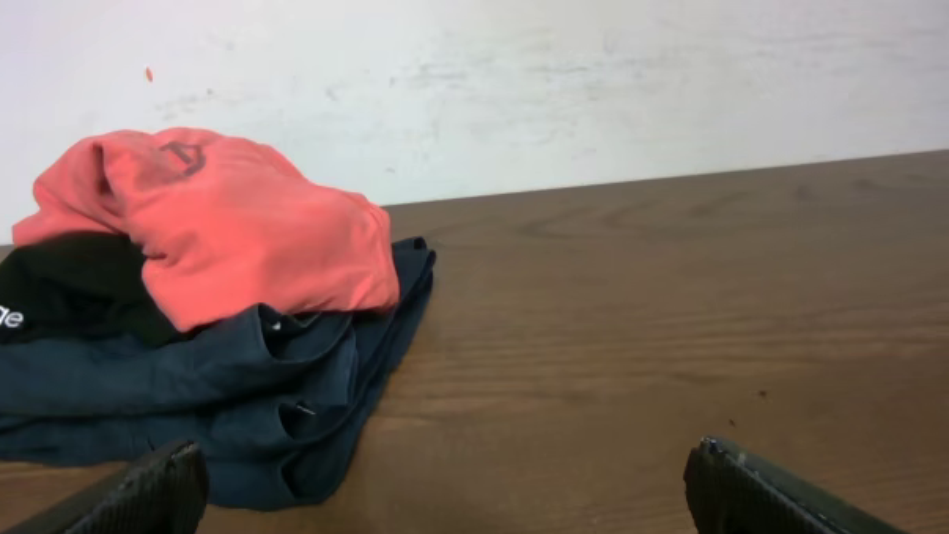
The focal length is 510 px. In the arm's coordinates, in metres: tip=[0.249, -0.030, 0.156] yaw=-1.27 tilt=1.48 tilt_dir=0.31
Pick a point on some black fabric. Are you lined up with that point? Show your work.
Black fabric: at (62, 290)
Spot straight below the gripper: below the image
Offset right in the image ≈ -0.233 m
Offset up in the image ≈ 0.188 m
Image right, in the arm's axes = (cos(yaw), sin(yaw)) = (cos(-1.27), sin(-1.27)) = (0.296, -0.955)
Image up, in the arm's axes = (-sin(yaw), cos(yaw)) = (0.955, 0.296)
Move = offset right × image right + offset up × image up = -0.233 × (0.296, -0.955) + 0.188 × (0.955, 0.296) = (0.111, 0.278) m
New position = tip + move = (0.249, -0.030) + (0.111, 0.278) = (0.360, 0.248) m
Length of the move = √(0.111² + 0.278²) = 0.299 m
Lined up (within 0.02 m)? 0.299 ≥ 0.02, so no
